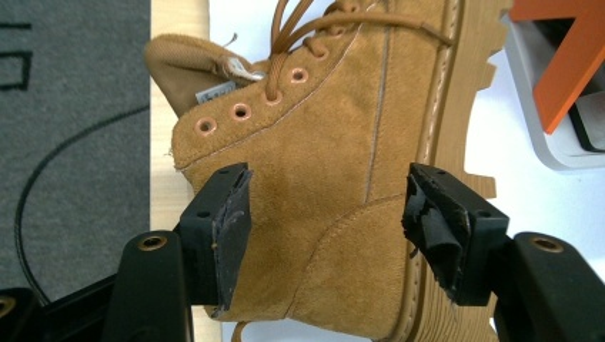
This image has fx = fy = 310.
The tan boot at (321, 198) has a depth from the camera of 13.5 centimeters.
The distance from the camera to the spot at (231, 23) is 25.1 centimeters.
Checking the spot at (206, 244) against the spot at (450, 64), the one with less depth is the spot at (206, 244).
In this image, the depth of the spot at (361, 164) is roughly 13.8 centimeters.
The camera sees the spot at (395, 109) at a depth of 14.3 centimeters.
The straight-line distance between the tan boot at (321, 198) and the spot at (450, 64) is 9.2 centimeters.
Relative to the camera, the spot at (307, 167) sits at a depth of 13.4 centimeters.
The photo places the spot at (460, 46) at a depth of 14.9 centimeters.
